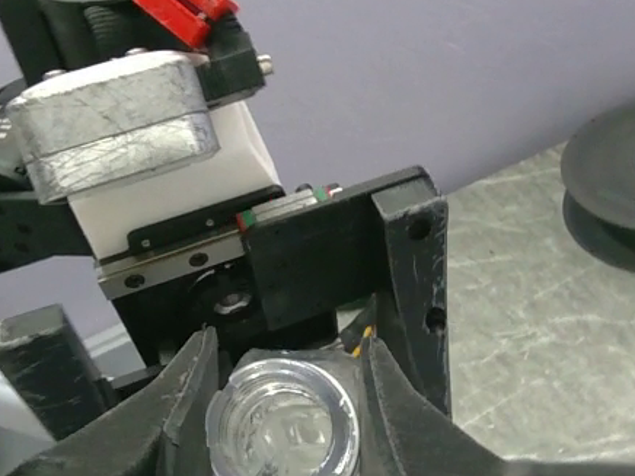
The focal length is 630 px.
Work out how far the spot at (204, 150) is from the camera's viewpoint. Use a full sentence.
The camera's distance to the spot at (204, 150) comes out to 6 inches.

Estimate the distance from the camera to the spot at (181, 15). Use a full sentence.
Measured from the camera, the spot at (181, 15) is 6 inches away.

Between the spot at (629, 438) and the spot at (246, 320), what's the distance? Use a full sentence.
The Euclidean distance from the spot at (629, 438) to the spot at (246, 320) measures 18 inches.

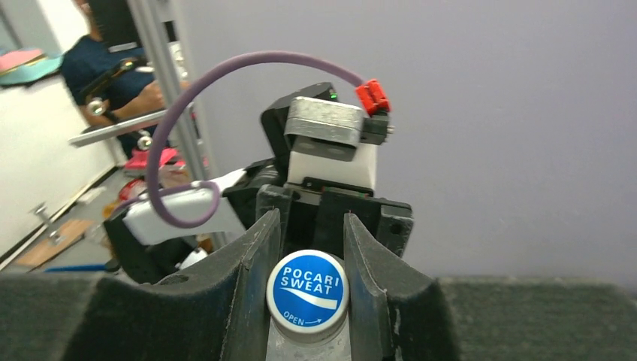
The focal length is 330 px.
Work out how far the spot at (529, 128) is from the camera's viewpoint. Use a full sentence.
The camera's distance to the spot at (529, 128) comes out to 23 inches.

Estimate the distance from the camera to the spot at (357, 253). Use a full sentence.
Measured from the camera, the spot at (357, 253) is 4 inches away.

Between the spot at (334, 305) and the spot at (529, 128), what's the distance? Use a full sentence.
The Euclidean distance from the spot at (334, 305) to the spot at (529, 128) measures 24 inches.

